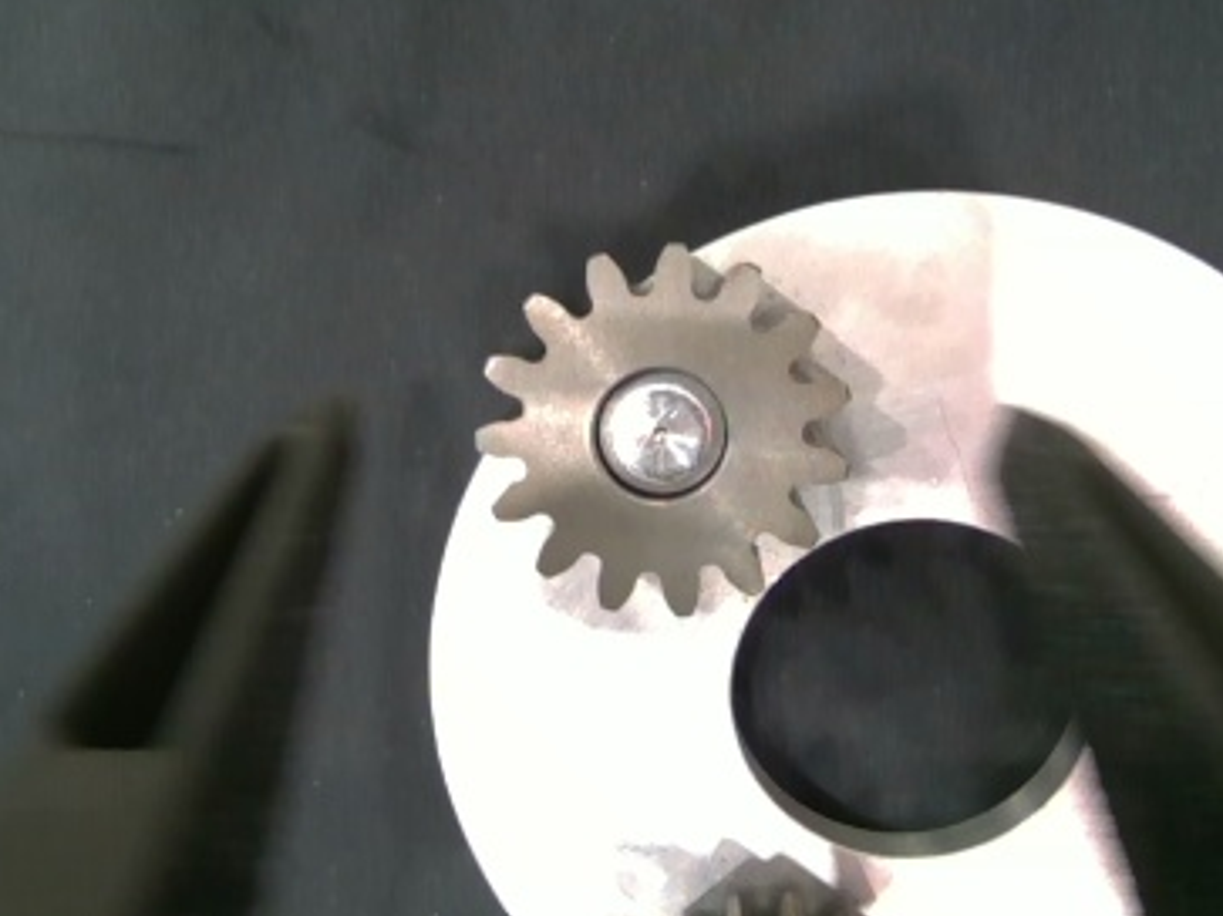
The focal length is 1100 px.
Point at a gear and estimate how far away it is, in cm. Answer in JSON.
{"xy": [675, 395], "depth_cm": 11.9}
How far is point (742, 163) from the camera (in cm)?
15.0
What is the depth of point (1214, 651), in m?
0.092
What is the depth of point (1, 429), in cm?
16.5
